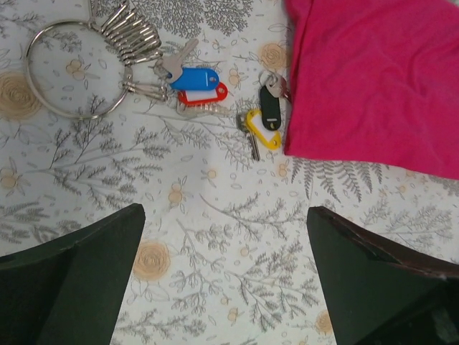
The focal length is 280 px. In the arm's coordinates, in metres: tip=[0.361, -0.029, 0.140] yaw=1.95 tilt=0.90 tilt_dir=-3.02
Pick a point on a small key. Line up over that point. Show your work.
Small key: pixel (239, 118)
Spot straight below the gripper: (185, 193)
Offset right in the image ≈ 0.055 m
Offset up in the image ≈ 0.075 m
Image right, in the arm's axes = (cos(yaw), sin(yaw)) = (cos(1.95), sin(1.95)) = (-0.370, 0.929)
Image up, in the arm's axes = (-sin(yaw), cos(yaw)) = (-0.929, -0.370)
Move = offset right × image right + offset up × image up = 0.055 × (-0.370, 0.929) + 0.075 × (-0.929, -0.370) = (-0.090, 0.023) m
Goal = tip + move = (0.361, -0.029) + (-0.090, 0.023) = (0.271, -0.006) m
Length of the move = √((-0.090)² + 0.023²) = 0.093 m
Lined up to begin with (within 0.02 m)? 0.093 ≥ 0.02, so no
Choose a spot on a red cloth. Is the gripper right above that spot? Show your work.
Red cloth: pixel (375, 75)
Spot straight below the gripper: (185, 193)
Offset right in the image ≈ 0.207 m
Offset up in the image ≈ 0.128 m
Image right, in the arm's axes = (cos(yaw), sin(yaw)) = (cos(1.95), sin(1.95)) = (-0.370, 0.929)
Image up, in the arm's axes = (-sin(yaw), cos(yaw)) = (-0.929, -0.370)
Move = offset right × image right + offset up × image up = 0.207 × (-0.370, 0.929) + 0.128 × (-0.929, -0.370) = (-0.196, 0.145) m
Goal = tip + move = (0.361, -0.029) + (-0.196, 0.145) = (0.165, 0.116) m
Length of the move = √((-0.196)² + 0.145²) = 0.244 m
Lined up (within 0.02 m)? 0.244 ≥ 0.02, so no
